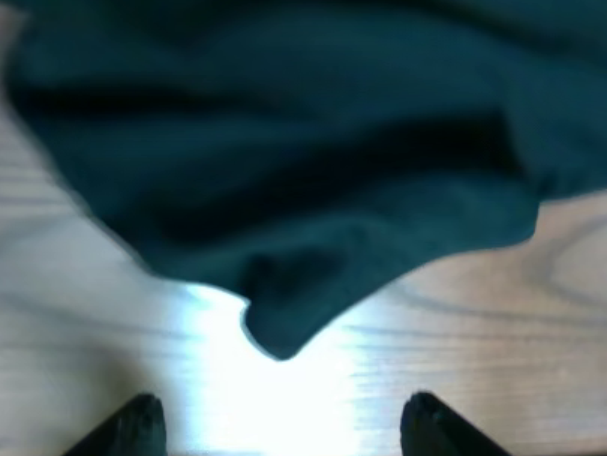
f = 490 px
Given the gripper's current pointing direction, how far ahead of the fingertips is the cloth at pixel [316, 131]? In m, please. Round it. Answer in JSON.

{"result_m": 0.15}

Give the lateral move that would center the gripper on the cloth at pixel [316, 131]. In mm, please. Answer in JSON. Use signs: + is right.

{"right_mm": 15}

